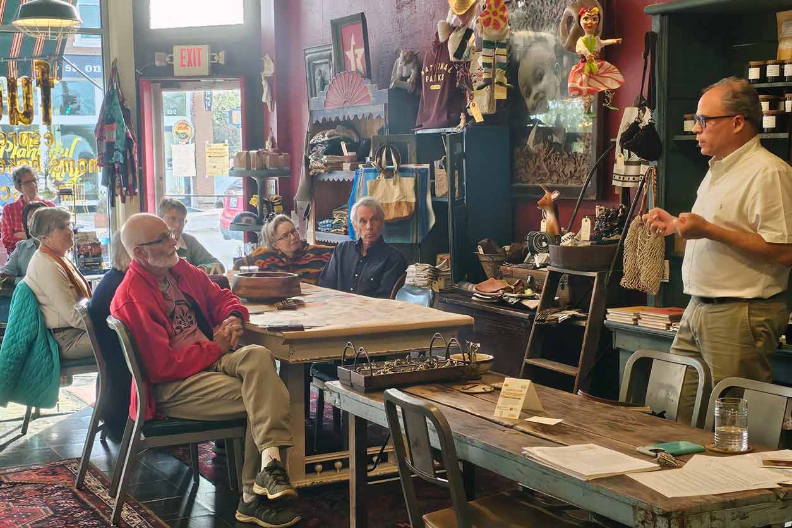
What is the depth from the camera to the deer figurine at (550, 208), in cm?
569.5
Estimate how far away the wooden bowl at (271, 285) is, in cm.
523.0
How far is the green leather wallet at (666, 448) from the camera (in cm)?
252.5
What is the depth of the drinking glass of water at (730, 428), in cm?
257.0
